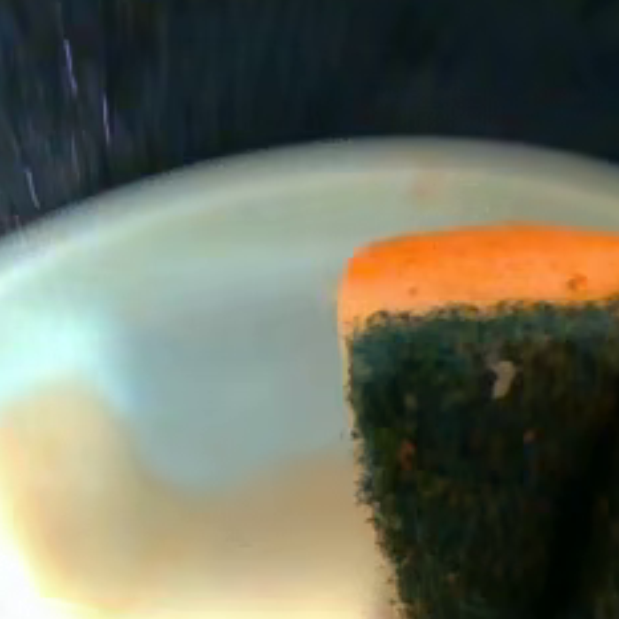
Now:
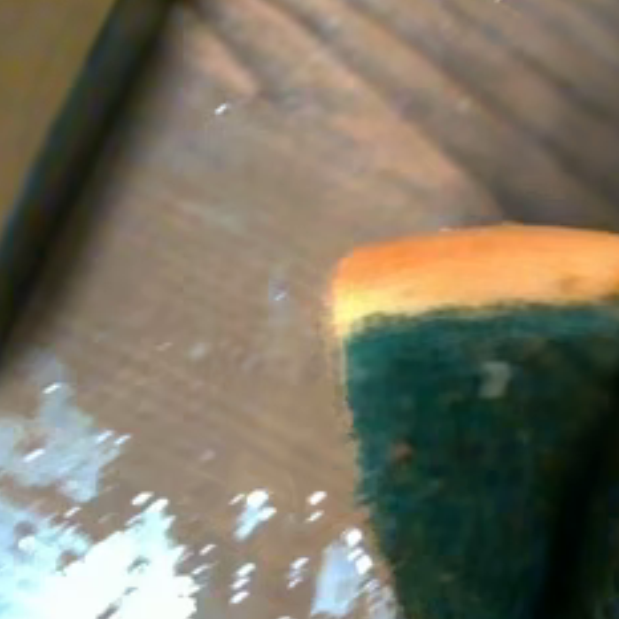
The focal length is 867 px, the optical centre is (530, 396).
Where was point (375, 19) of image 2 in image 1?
out of view
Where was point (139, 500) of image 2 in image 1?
out of view
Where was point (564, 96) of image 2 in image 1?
out of view
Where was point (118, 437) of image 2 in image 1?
out of view
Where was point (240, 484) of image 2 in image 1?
out of view
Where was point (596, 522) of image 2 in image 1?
on the gripper
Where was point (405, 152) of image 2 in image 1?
out of view
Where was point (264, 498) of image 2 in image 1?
out of view
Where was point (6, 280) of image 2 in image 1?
out of view
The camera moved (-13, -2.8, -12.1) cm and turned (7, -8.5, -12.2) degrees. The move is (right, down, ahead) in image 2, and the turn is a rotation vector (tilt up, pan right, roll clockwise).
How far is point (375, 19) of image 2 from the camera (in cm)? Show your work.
Same point in image 1: out of view, so can't triangulate
Depth ≈ 21.5 cm
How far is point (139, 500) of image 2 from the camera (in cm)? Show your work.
Same point in image 1: out of view, so can't triangulate
Depth ≈ 21.1 cm
